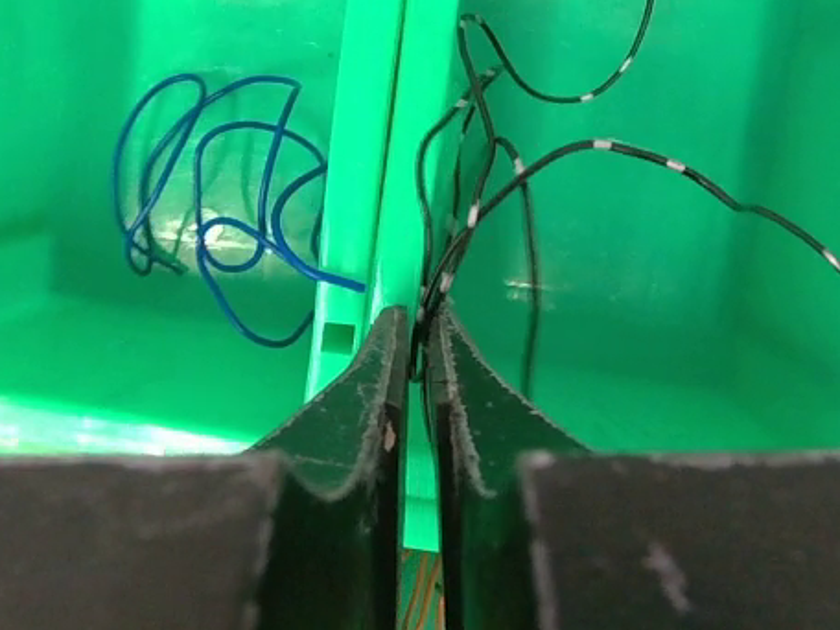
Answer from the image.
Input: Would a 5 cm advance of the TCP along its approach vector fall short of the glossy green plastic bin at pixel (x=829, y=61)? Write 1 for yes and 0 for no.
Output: 1
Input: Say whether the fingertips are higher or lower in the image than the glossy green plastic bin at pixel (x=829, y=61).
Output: Lower.
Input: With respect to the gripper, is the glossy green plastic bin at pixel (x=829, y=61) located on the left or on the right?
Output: Right.
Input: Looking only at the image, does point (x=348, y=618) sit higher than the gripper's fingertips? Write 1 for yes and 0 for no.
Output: 0.
